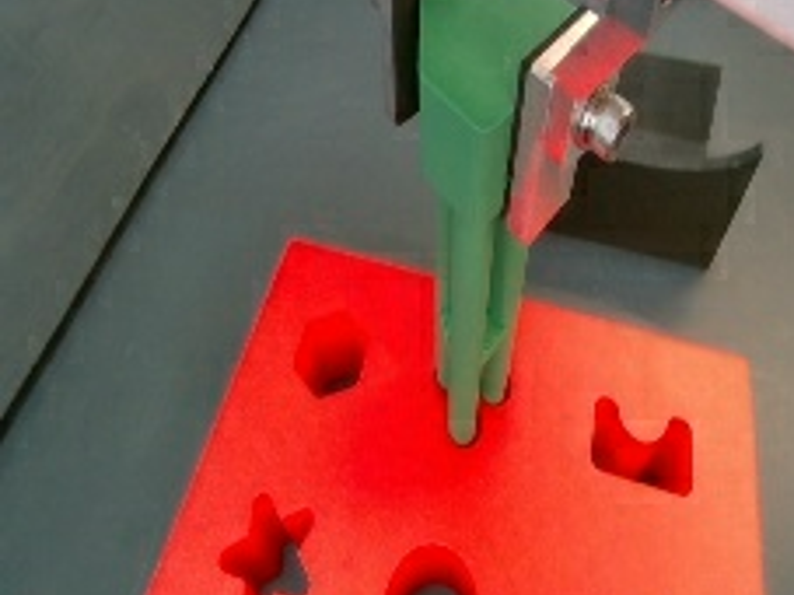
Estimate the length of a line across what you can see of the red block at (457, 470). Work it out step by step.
Real span ≈ 23.3 cm
Endpoints: (197, 470), (753, 470)
Apparent span = 753 - 197 = 556 px
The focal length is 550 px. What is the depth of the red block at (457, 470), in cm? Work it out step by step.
Depth = focal length · real span / apparent span = 550 · 23.3 / 556 = 23.0 cm
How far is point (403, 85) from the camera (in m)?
0.138
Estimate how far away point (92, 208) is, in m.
0.340
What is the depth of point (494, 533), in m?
0.216
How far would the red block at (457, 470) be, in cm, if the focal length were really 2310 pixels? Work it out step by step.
Depth = focal length · real span / apparent span = 2310 · 23.3 / 556 = 96.8 cm
